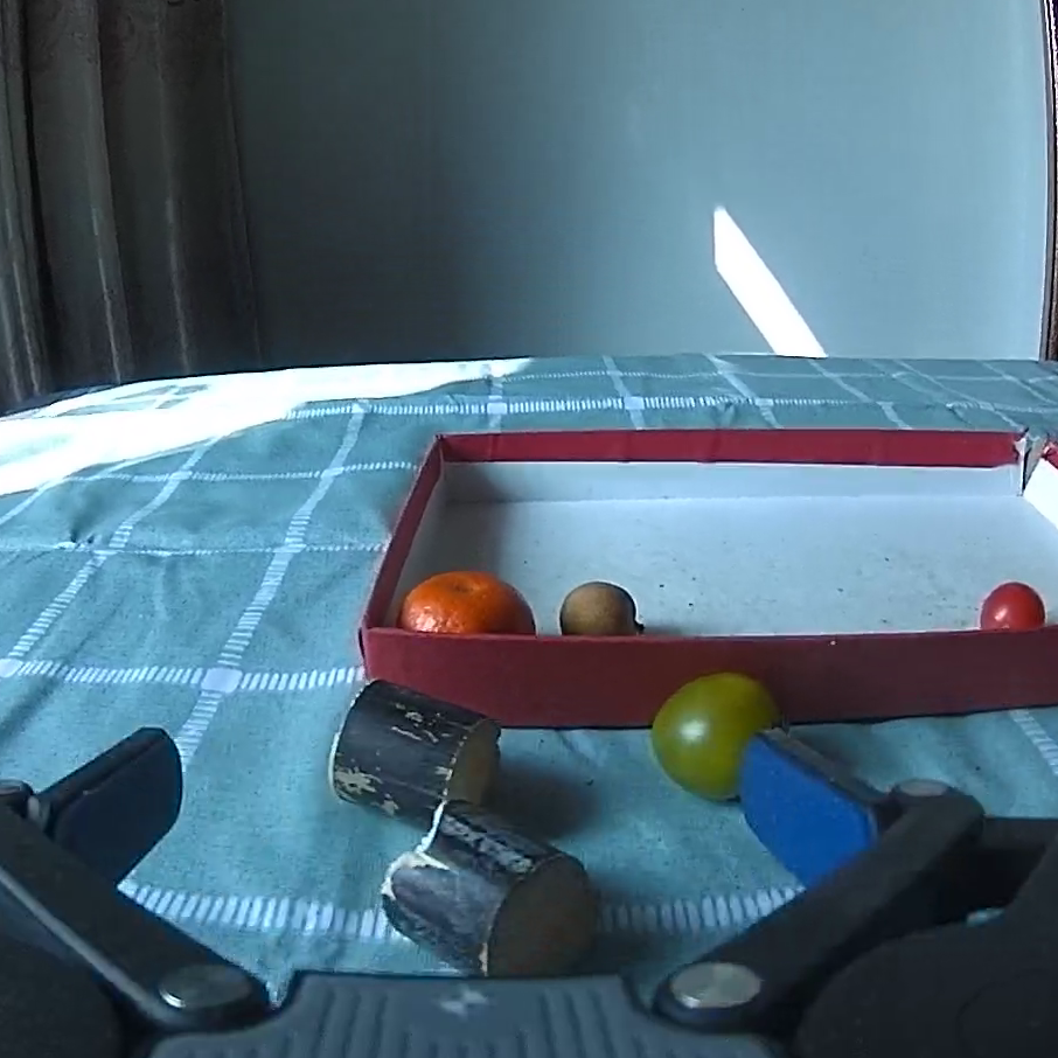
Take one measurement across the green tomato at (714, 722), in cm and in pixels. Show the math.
Physical size: about 3.4 cm
Opposite edges: (679, 785), (742, 674)
Apparent size = sqrt((742 - 679)^2 + (785 - 674)^2) = 128 px
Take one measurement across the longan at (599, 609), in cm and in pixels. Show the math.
Physical size: about 2.5 cm
Opposite edges: (559, 609), (635, 609)
Apparent size = 635 - 559 = 76 px
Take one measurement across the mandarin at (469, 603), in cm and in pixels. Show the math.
Physical size: about 3.8 cm
Opposite edges: (402, 603), (524, 603)
Apparent size = 524 - 402 = 122 px
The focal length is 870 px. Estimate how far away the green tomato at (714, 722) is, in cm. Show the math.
Depth = focal length * physical size / apparent size = 870 * 3.4 / 128 = 23.1 cm
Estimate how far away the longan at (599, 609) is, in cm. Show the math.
Depth = focal length * physical size / apparent size = 870 * 2.5 / 76 = 28.6 cm
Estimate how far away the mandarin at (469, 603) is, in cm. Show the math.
Depth = focal length * physical size / apparent size = 870 * 3.8 / 122 = 27.1 cm
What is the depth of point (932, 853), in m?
0.08
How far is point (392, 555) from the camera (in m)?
0.30
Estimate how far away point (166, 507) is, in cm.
44.2
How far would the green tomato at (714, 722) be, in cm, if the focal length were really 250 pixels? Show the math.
Depth = focal length * physical size / apparent size = 250 * 3.4 / 128 = 6.6 cm
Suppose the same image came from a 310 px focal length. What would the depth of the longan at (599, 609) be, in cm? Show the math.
Depth = focal length * physical size / apparent size = 310 * 2.5 / 76 = 10.2 cm
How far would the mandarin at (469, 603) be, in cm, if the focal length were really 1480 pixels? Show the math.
Depth = focal length * physical size / apparent size = 1480 * 3.8 / 122 = 46.1 cm
